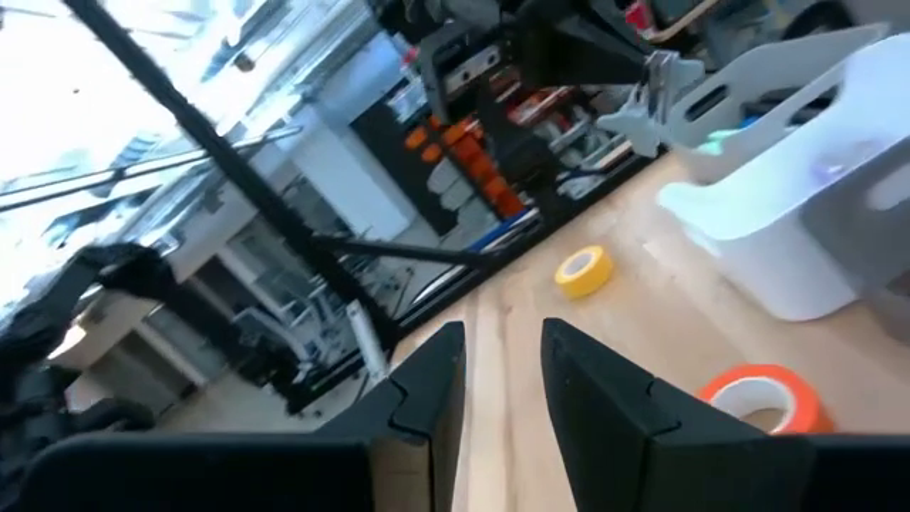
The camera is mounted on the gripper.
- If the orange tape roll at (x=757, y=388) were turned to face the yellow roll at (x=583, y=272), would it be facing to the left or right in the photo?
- left
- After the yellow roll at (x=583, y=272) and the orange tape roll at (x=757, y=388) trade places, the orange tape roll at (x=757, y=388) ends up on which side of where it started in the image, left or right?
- left
